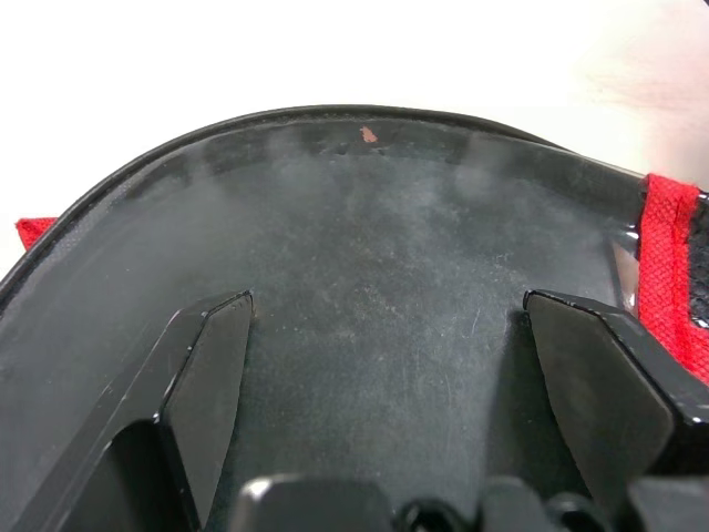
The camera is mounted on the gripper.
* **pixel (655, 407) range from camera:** 6.0 centimetres.
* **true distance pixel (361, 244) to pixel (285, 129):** 6.2 centimetres.
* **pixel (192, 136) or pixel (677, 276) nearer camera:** Pixel (677, 276).
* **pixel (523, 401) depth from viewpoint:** 9.5 centimetres.
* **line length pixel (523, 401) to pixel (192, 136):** 13.6 centimetres.
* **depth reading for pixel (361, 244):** 12.4 centimetres.
